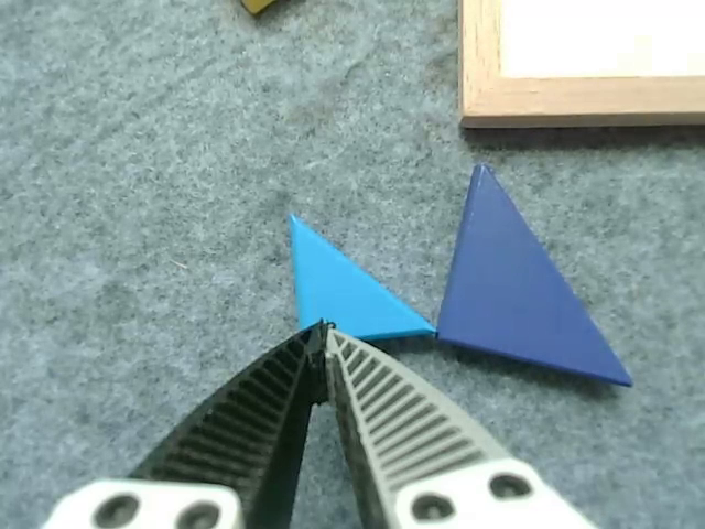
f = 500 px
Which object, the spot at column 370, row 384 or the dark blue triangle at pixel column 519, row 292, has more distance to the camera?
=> the dark blue triangle at pixel column 519, row 292
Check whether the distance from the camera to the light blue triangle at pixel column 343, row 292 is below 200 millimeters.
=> yes
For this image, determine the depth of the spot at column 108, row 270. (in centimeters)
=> Depth: 14.0 centimeters.
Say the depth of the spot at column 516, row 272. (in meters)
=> I'd say 0.123 meters.
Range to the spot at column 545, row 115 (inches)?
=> Maybe 4.9 inches.
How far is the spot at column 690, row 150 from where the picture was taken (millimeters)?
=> Depth: 131 millimeters.
